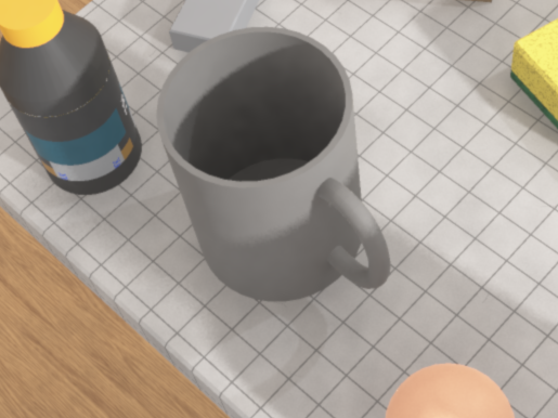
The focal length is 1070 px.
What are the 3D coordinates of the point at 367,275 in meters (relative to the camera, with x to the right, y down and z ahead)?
(0.041, 0.030, 0.492)

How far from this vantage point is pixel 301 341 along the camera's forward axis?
0.532m

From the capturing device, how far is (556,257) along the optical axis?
0.540m

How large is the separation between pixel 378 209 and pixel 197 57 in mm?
135

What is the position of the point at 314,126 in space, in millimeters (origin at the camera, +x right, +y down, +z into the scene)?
(18, -42, 545)

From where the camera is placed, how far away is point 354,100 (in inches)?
23.71

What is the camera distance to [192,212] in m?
0.502

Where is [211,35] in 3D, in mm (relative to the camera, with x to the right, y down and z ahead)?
(-39, -100, 614)

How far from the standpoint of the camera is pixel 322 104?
1.711ft

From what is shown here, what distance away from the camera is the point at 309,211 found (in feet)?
1.566

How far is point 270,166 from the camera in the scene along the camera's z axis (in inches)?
22.89

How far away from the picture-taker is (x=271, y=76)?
0.520 metres

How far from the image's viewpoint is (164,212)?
579 mm
